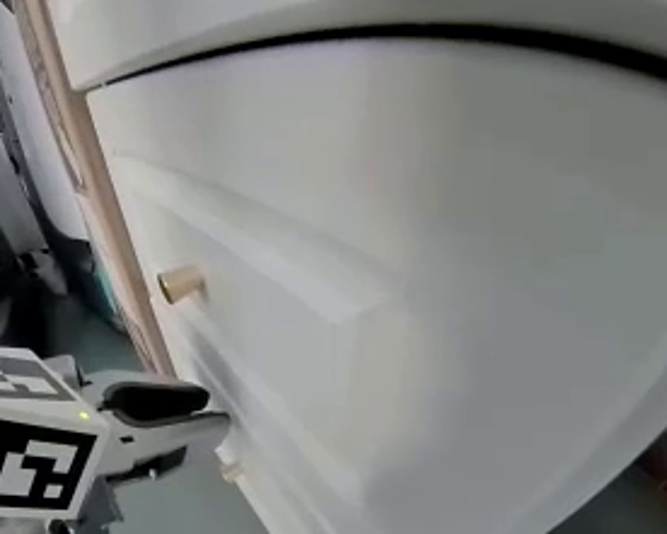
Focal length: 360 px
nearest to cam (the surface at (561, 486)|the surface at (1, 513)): The surface at (561, 486)
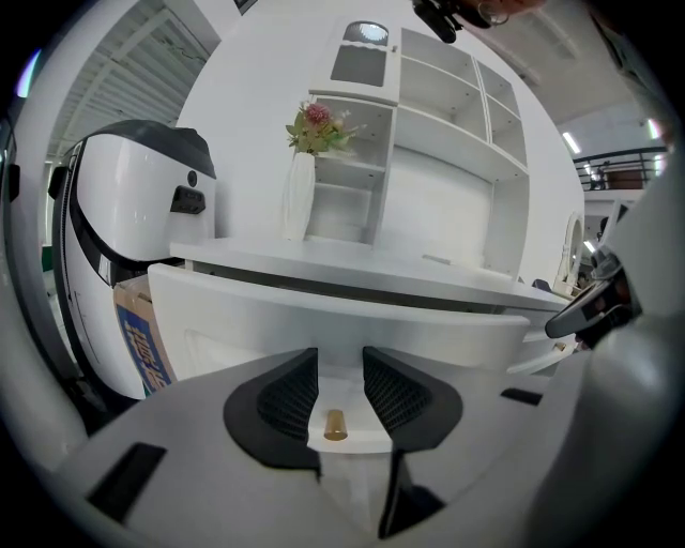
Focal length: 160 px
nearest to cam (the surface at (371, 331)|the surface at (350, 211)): The surface at (371, 331)
